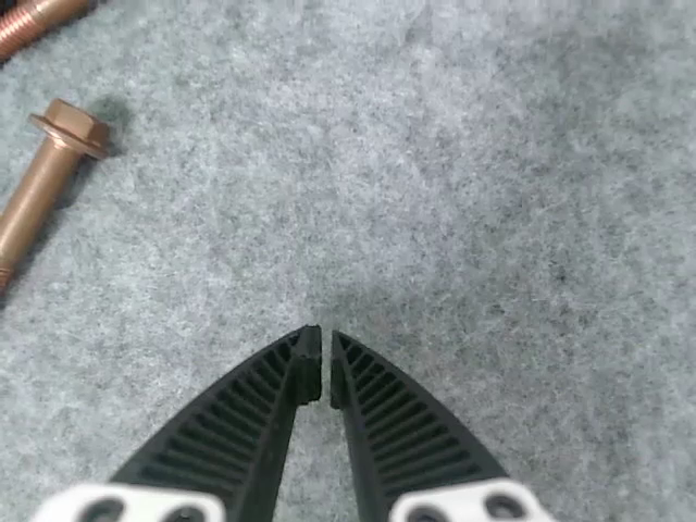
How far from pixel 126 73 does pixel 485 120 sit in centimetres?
10.7

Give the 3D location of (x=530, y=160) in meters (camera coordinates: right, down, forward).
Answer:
(0.050, -0.029, 0.142)

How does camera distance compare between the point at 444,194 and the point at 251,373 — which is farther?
the point at 444,194

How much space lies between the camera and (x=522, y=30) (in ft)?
0.477

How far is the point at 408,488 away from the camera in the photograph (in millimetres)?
81

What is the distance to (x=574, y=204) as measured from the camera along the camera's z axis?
0.462 ft

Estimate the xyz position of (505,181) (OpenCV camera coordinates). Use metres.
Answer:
(0.042, -0.023, 0.142)

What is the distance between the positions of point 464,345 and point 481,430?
23 millimetres

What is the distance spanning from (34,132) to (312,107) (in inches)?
3.28

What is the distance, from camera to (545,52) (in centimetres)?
14.5

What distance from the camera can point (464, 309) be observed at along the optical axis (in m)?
0.139

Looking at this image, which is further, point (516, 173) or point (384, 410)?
point (516, 173)

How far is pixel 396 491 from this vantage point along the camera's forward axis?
0.265 ft

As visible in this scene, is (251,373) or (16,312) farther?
(16,312)

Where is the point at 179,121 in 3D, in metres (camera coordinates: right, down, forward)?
(-0.053, -0.041, 0.145)

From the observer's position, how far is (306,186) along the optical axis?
0.469 feet

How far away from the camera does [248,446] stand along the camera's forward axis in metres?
0.090

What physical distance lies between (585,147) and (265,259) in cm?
9.8

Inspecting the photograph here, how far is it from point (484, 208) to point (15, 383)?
143mm

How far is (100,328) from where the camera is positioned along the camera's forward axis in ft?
0.460

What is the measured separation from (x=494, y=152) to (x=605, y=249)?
1.64 inches
